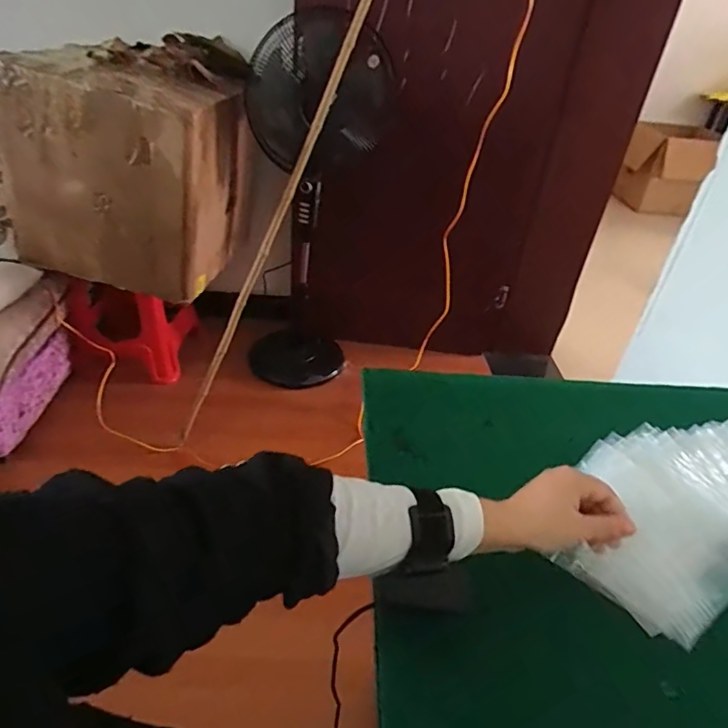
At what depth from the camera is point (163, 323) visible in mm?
1792

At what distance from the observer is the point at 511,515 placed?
444mm

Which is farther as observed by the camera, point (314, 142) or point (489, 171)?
point (489, 171)

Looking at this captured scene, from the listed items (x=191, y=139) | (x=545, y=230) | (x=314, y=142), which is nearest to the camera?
(x=191, y=139)

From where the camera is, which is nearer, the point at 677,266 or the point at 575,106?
the point at 677,266

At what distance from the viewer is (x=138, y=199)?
132.3 cm

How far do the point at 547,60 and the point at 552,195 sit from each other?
417 millimetres

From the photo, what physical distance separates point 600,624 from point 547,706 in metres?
0.082

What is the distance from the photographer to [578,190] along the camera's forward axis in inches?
68.56

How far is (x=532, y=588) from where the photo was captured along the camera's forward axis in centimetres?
48.2

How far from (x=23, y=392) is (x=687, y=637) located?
1.585 meters

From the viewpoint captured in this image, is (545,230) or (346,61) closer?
(346,61)

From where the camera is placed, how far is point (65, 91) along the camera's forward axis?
1162 millimetres

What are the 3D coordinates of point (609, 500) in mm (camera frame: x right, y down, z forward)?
(214, 120, 463)

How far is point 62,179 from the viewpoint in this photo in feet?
4.316

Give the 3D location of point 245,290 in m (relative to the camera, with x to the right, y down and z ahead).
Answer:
(-0.336, -0.205, 1.477)

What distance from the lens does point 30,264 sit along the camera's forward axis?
146.7 centimetres

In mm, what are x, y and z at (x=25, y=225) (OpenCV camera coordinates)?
(-933, -380, 1420)

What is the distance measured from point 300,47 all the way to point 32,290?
977mm

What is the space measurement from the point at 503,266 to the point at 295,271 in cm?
74.0

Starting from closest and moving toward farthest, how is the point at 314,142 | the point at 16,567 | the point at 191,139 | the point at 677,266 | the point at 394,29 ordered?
the point at 16,567 < the point at 677,266 < the point at 191,139 < the point at 314,142 < the point at 394,29

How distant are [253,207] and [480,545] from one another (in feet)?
5.037

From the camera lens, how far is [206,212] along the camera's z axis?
1376 millimetres
